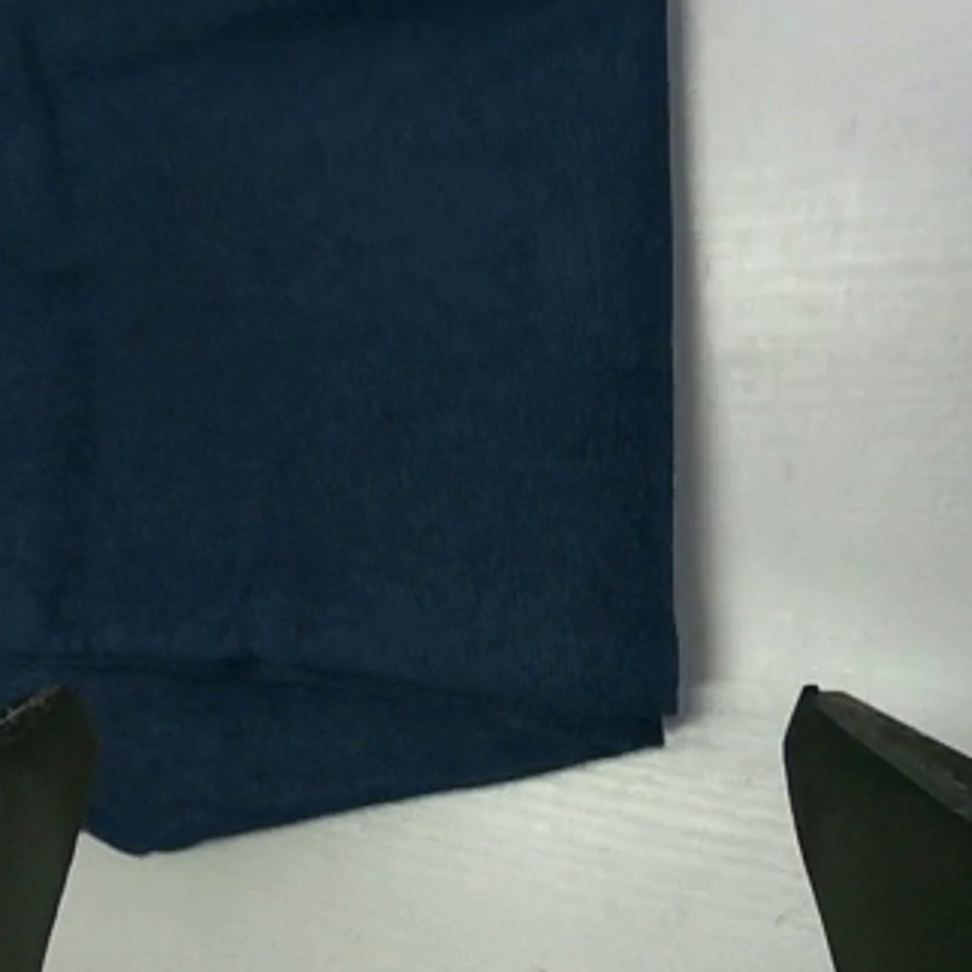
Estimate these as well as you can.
1. how far is the blue cloth at (155, 327) off the gripper centerline, left or right? (Unit: centimeters) Format: JSON Count right as positive.
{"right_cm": -7.6}
2. How much does the wrist need to advance for the fingertips to be even with the blue cloth at (155, 327)? (Unit: centimeters) Format: JSON
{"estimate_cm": 17.4}
